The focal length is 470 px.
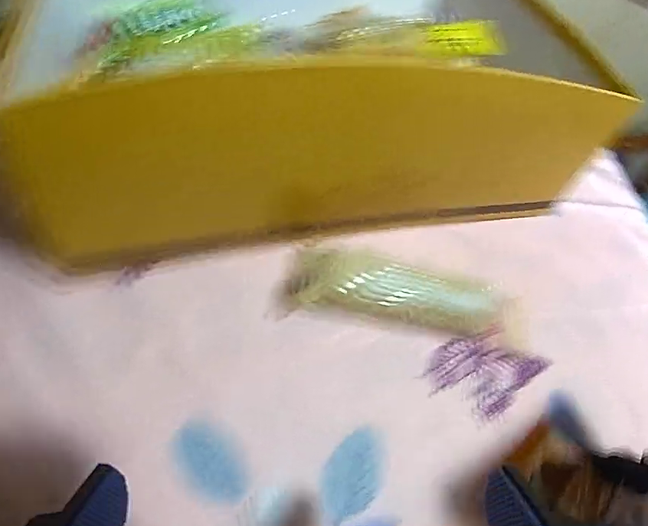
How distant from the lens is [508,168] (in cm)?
25.5

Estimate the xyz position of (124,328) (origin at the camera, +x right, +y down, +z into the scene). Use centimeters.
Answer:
(-9.9, 3.0, 21.7)

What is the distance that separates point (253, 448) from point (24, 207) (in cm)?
14.8

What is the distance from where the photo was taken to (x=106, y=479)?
0.094m

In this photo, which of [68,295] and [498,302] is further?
[498,302]

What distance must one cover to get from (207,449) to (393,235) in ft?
0.522

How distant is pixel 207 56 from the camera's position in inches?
8.61

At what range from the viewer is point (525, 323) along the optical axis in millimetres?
262

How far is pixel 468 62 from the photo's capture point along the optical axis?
272mm

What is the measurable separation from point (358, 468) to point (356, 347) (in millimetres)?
62

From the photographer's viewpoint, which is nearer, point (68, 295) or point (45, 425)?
point (45, 425)

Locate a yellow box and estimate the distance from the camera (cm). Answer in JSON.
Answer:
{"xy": [304, 155], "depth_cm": 20.4}

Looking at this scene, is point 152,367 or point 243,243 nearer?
point 152,367

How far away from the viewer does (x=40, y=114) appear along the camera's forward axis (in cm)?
14.0

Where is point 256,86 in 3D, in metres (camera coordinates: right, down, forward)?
(-0.024, -0.066, 0.164)

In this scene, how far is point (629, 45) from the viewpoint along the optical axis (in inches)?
23.85

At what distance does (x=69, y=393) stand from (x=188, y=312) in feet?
0.237

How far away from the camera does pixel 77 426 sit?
0.186 meters
